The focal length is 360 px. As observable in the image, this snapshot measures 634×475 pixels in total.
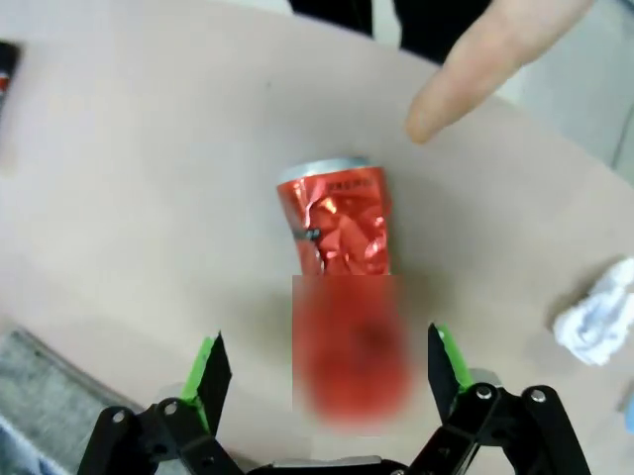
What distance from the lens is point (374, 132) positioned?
0.184m

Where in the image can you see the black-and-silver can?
(5,64)

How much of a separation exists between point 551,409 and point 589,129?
1.257 meters

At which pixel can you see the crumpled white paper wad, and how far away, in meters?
(599, 317), 0.155 meters

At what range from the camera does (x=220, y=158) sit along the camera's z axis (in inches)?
7.71

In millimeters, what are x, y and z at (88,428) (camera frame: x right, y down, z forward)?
(-151, 120, 190)

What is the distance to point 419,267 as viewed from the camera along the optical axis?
19.1 centimetres

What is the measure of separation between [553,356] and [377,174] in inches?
6.48

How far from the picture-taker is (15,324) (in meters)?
0.236

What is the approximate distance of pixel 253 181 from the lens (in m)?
0.195

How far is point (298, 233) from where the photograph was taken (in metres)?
0.155

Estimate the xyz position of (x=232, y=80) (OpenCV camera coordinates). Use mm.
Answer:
(-47, -97, 189)

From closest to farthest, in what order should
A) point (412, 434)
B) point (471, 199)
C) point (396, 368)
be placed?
point (396, 368)
point (471, 199)
point (412, 434)

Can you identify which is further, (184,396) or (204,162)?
(204,162)

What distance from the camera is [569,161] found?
172mm

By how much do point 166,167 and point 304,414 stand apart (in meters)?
0.173

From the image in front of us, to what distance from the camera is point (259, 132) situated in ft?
0.628

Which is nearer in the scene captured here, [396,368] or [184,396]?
[184,396]

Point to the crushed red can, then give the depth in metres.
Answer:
(337, 223), 0.147 metres

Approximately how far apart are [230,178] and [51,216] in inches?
5.78
